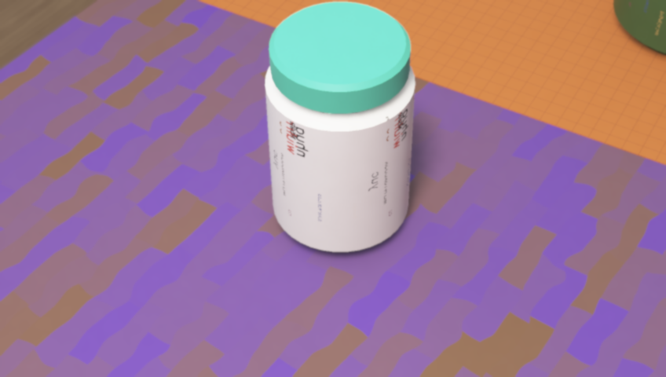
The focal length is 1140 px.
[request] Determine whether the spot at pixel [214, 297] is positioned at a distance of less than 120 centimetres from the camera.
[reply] Yes.
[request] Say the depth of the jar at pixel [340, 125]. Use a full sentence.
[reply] Along the camera's viewing axis, the jar at pixel [340, 125] is 44.2 centimetres out.
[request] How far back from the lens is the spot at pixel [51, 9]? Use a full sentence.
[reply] From the viewpoint of this photo, the spot at pixel [51, 9] is 181.0 centimetres away.
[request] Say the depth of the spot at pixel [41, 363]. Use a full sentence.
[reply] From where the picture was taken, the spot at pixel [41, 363] is about 46.1 centimetres away.
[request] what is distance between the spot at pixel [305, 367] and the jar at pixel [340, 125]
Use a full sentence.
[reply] The 3D distance between the spot at pixel [305, 367] and the jar at pixel [340, 125] comes to 9.8 centimetres.
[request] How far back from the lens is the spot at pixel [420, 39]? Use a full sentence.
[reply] Relative to the camera, the spot at pixel [420, 39] sits at a depth of 60.4 centimetres.
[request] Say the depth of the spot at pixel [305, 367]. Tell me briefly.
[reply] The spot at pixel [305, 367] sits 45.8 centimetres from the camera.
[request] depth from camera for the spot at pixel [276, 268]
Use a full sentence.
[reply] In this image, the depth of the spot at pixel [276, 268] is roughly 49.5 centimetres.
